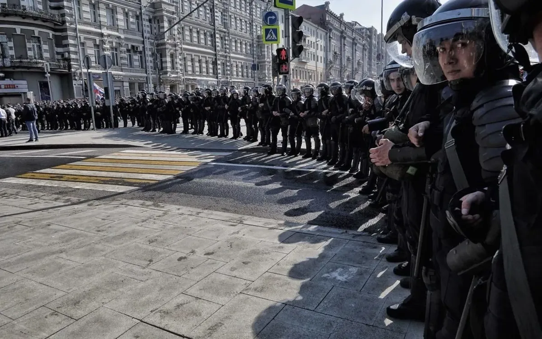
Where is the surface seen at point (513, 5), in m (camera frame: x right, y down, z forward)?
(0.67, -0.45, 1.07)

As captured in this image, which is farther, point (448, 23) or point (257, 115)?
point (257, 115)

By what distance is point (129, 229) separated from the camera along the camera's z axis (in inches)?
200

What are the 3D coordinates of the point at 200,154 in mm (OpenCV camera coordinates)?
(-2117, -442, 11758)

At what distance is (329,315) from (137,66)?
44.4 meters

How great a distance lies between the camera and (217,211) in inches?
233

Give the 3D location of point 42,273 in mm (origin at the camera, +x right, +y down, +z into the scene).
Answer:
(-2223, 1012, 3791)

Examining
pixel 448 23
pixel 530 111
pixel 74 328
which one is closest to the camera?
pixel 530 111

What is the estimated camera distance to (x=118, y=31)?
39844 millimetres

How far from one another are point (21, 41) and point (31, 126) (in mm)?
21276

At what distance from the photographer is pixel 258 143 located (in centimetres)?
1372

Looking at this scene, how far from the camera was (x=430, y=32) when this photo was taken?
2.13m

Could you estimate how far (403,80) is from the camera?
11.4 feet

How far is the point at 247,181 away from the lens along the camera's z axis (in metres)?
8.08

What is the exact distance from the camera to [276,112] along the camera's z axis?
36.3 ft

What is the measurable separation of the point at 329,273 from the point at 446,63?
224 cm

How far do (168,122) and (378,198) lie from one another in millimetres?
13831

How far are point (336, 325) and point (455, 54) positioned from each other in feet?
6.37

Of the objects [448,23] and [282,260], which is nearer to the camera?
[448,23]

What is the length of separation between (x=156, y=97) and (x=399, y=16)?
1662 cm

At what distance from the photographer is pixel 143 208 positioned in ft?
20.3

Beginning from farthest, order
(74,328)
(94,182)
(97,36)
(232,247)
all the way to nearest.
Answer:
(97,36), (94,182), (232,247), (74,328)

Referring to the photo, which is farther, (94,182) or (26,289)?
(94,182)
